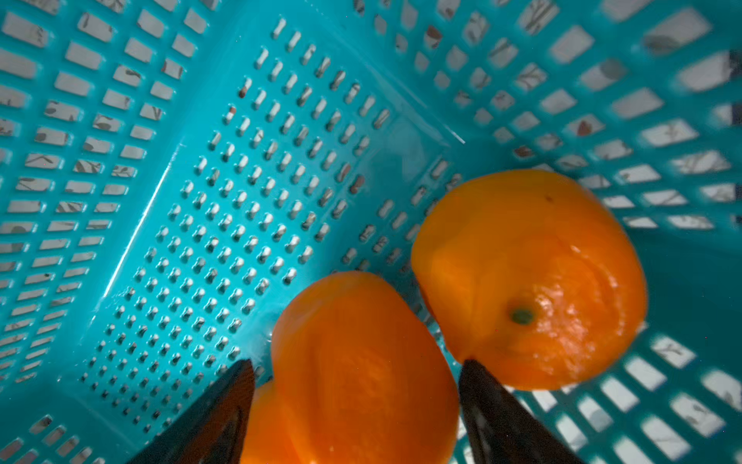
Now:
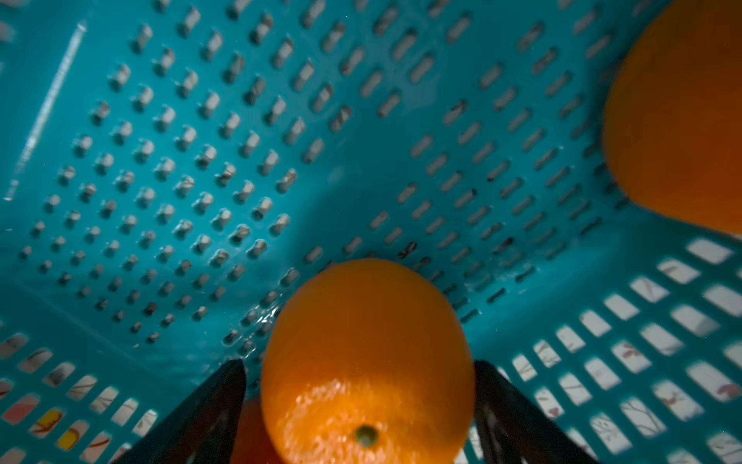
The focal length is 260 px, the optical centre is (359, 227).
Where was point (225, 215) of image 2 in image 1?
[201, 349]
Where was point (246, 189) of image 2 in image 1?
[212, 332]
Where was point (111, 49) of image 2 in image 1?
[137, 264]
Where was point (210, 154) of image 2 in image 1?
[191, 313]
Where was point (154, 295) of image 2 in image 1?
[160, 404]
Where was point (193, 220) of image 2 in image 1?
[183, 353]
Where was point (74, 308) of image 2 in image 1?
[111, 415]
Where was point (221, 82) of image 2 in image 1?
[194, 274]
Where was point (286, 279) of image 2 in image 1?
hidden
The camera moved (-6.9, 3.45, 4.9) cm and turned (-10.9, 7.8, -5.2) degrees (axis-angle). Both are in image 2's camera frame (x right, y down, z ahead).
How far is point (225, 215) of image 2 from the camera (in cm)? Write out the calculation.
Match in image 1: (201, 349)
Lens distortion: small, but non-square pixels can throw off triangulation
Depth ≈ 10.6 cm
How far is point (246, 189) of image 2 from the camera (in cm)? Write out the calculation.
Match in image 1: (212, 332)
Lens distortion: small
Without the rotation = (212, 332) rotated by (10.9, -7.8, 5.2) degrees = (164, 269)
Parallax in x = 164 − 246 = -82 px
Pixels from centre = 164 − 359 = -195 px
Depth = (focal length × move right − pixels from centre × move ahead) ÷ parallax = (260 × (-6.9) − (-195) × 4.9) ÷ (-82) = (-1794 − (-955.5)) ÷ (-82) = -838.5 ÷ (-82) = 10.2 cm
